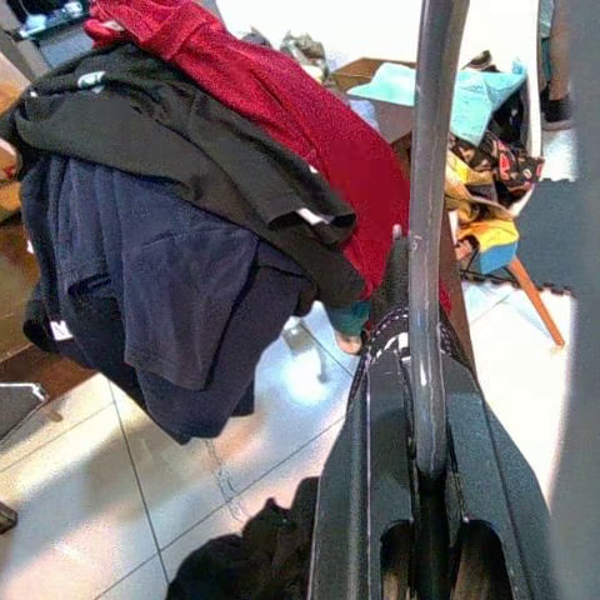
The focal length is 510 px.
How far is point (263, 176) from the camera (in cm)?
46.1
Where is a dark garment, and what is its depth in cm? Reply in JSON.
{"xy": [115, 109], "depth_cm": 45.8}
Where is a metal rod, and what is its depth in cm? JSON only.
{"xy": [435, 443], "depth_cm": 7.3}
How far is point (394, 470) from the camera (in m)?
0.069
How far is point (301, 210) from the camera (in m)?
0.466
